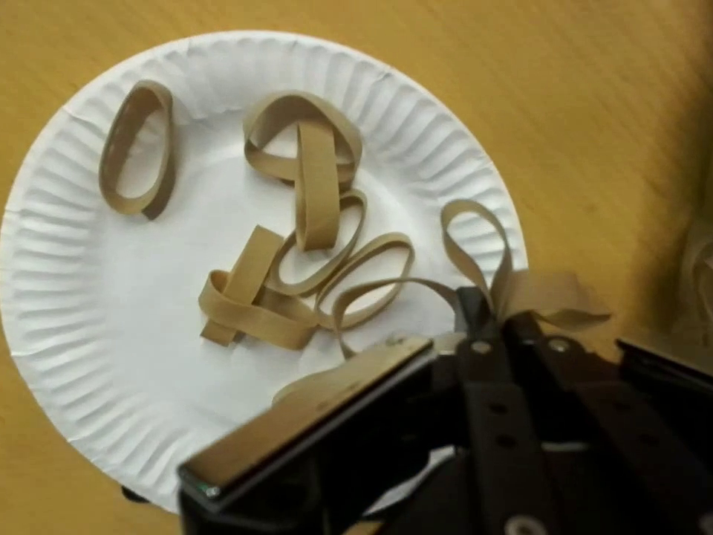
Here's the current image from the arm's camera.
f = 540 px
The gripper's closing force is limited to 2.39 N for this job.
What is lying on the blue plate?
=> The plate is white, not blue, and it has tan rubber bands on it.
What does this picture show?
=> A black gripper is holding tan rubber bands over a white plate with more tan rubber bands on it, all on a yellowish-brown wooden-looking surface.
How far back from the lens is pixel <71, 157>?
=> 0.225 m, roughly.
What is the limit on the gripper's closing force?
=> 2.39 N
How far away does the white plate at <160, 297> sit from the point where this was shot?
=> The depth is 0.249 m.
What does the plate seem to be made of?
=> It seems to be made of paper.
